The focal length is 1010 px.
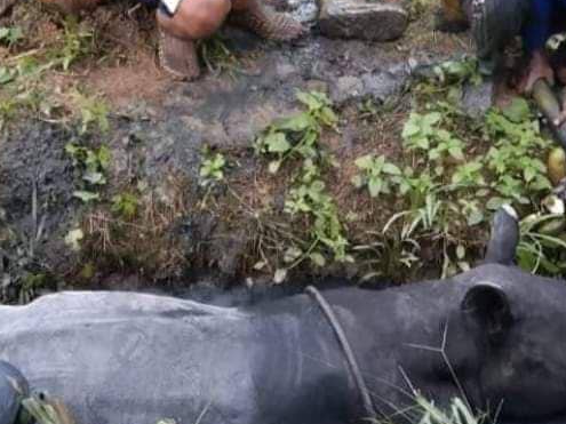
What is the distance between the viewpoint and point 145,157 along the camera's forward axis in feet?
15.4

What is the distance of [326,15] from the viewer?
511 centimetres

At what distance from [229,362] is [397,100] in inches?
67.0

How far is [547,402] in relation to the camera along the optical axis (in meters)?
4.07

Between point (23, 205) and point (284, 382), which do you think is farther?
point (23, 205)

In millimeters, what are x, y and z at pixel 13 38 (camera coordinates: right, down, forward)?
(-1354, -874, 5098)

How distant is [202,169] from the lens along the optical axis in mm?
4631

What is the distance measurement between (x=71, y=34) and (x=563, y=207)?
2.53 m

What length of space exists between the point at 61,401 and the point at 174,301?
0.88 metres

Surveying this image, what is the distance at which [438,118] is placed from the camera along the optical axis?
4.72 meters

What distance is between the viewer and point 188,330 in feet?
12.9

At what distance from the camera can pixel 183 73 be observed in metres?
4.91

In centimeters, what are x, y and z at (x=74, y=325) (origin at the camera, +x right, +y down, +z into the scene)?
(-79, 43, 390)

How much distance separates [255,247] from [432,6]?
68.3 inches

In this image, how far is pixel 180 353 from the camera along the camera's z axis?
152 inches

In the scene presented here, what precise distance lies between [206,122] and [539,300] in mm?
1761

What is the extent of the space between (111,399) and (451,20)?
2660mm

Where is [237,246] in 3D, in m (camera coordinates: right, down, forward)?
(-0.21, 0.16, 4.63)

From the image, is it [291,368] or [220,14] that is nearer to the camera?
[291,368]

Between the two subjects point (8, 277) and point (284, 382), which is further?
point (8, 277)

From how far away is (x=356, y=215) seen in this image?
4612 millimetres
